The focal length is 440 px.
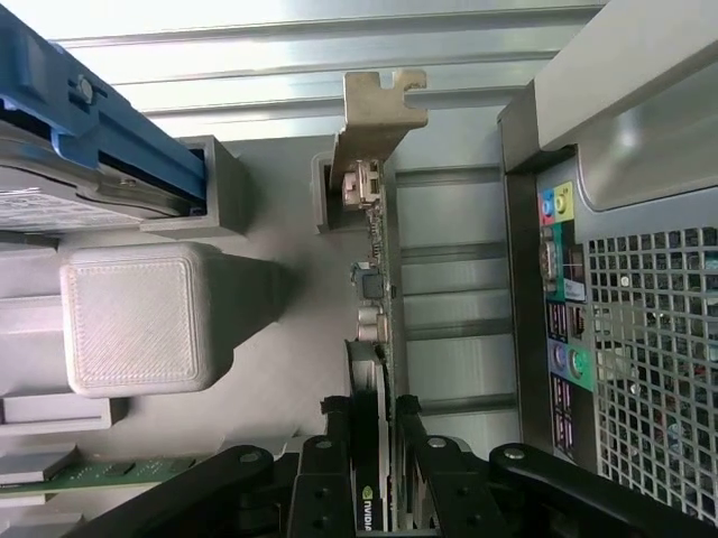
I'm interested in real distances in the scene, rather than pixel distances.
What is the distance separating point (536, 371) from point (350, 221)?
116mm

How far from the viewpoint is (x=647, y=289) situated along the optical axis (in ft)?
0.458

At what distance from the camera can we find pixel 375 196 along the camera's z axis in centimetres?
14.8

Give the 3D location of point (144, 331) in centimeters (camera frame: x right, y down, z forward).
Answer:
(-3.9, 1.0, 8.1)

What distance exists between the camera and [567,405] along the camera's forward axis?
198 millimetres

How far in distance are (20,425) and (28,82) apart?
0.640ft

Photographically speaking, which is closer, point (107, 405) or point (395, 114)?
point (395, 114)

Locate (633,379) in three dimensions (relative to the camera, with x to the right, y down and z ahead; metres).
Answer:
(0.094, 0.036, 0.150)

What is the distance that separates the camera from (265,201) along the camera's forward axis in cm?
22.2

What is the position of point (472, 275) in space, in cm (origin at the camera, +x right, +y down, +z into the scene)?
(6.0, 0.0, 23.1)

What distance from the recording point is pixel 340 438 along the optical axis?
0.112 m

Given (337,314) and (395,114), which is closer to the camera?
(395,114)

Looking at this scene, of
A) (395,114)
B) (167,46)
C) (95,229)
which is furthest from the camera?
(167,46)

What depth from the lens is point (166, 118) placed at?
0.228 meters

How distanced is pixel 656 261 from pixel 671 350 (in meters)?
0.027

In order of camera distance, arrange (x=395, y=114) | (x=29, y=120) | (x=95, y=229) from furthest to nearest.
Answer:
(x=95, y=229) > (x=395, y=114) > (x=29, y=120)

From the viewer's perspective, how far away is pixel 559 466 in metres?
0.098

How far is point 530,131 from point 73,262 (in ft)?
0.563

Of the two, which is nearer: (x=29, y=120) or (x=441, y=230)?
(x=29, y=120)

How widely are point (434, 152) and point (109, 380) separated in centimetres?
19.1

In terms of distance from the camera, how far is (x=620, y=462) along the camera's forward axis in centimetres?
16.1

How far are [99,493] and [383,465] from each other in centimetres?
16.8

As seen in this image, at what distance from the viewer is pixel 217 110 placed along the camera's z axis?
228 millimetres
